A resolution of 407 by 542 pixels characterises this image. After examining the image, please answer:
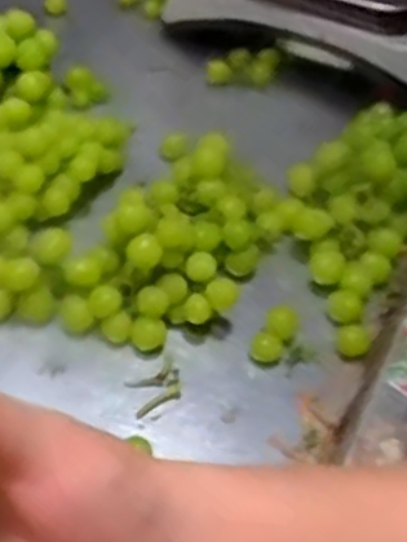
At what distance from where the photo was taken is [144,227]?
645 millimetres

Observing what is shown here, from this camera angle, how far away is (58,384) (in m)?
0.646

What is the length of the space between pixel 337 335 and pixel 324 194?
0.144m

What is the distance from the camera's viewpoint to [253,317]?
0.709 m

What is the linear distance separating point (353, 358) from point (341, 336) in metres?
0.019

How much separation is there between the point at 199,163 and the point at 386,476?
43.2 centimetres

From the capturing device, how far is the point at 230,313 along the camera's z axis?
0.705m

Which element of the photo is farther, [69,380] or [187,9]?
[187,9]

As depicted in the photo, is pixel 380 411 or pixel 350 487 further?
pixel 380 411

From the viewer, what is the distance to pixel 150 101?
90.0 cm

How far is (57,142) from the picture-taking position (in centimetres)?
70.8

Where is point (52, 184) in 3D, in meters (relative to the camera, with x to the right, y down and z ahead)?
(-0.128, -0.073, 0.720)

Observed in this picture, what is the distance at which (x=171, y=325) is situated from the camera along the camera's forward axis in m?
0.689

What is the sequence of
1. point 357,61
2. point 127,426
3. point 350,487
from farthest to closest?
point 357,61 > point 127,426 > point 350,487

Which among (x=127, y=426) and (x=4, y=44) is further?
(x=4, y=44)

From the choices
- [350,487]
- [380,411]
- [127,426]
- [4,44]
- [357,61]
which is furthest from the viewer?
[357,61]

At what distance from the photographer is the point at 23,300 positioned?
678 millimetres

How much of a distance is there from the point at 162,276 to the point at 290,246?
0.450ft

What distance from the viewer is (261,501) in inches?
11.62

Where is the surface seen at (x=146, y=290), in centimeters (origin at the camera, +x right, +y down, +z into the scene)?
(-4.4, 1.5, 66.0)

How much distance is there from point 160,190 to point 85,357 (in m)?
0.198

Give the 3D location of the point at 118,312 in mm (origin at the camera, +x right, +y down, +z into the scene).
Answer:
(-66, 32, 666)

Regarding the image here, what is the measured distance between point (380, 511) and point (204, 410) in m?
0.337
